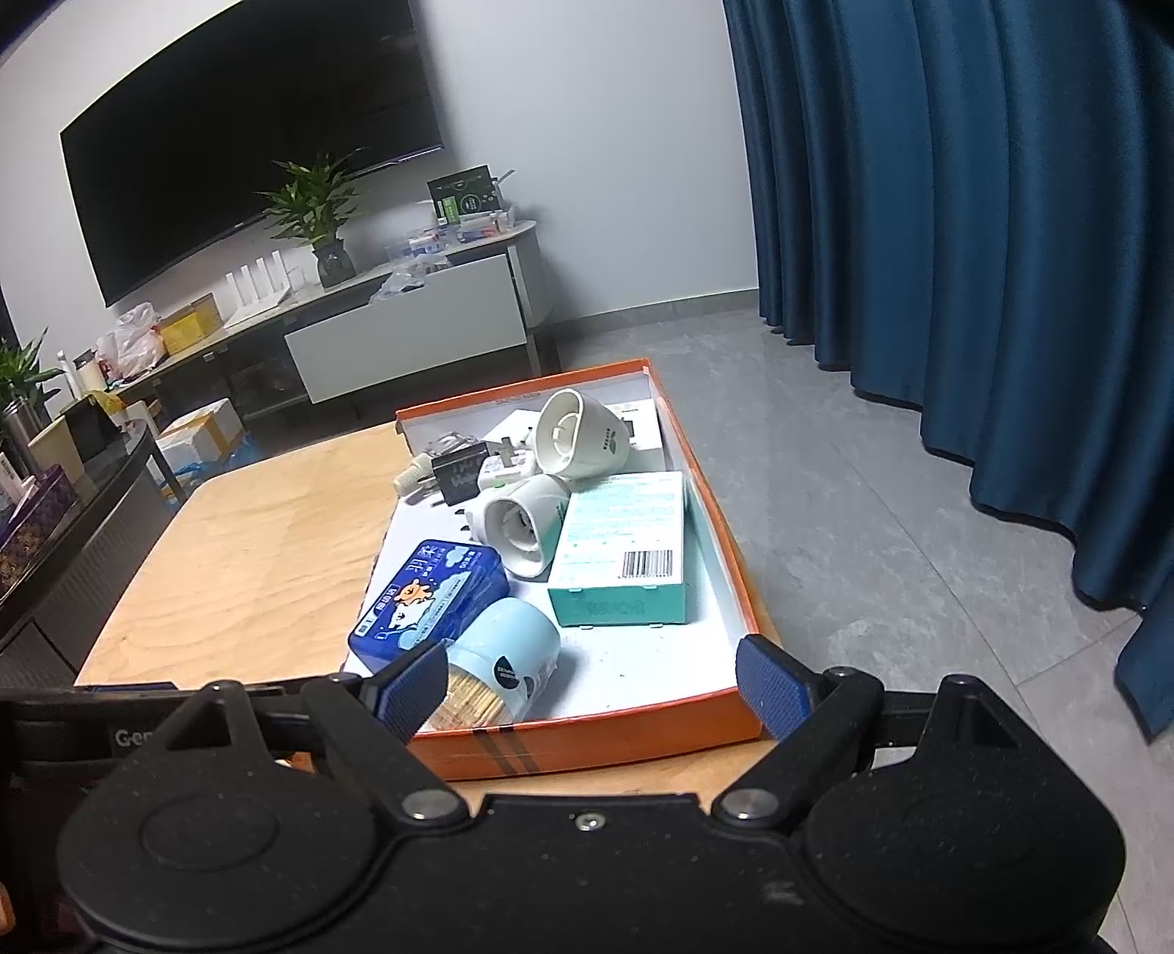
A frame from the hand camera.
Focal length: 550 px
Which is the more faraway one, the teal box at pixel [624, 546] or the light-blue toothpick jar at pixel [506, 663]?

The teal box.

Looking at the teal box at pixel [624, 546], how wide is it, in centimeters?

7.6 centimeters.

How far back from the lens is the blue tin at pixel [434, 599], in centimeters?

30.6 centimeters.

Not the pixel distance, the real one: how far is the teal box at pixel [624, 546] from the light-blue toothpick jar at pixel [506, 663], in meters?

0.101 meters.

